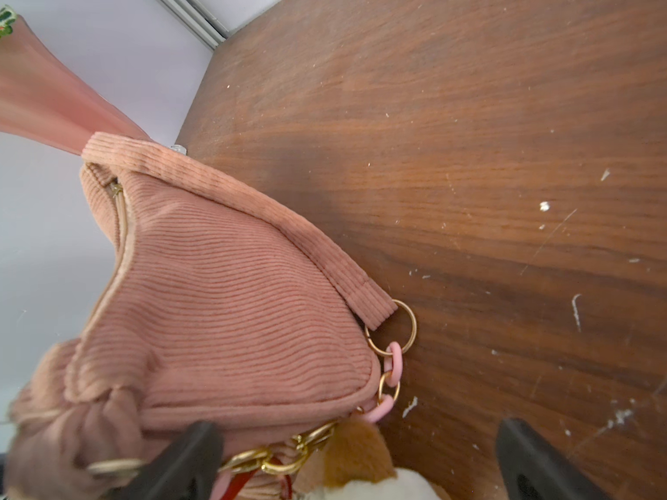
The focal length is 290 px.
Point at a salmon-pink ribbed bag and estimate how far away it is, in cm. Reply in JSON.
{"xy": [221, 334], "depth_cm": 13.8}
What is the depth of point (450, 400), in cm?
15.1
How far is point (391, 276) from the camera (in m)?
0.20
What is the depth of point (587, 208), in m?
0.14
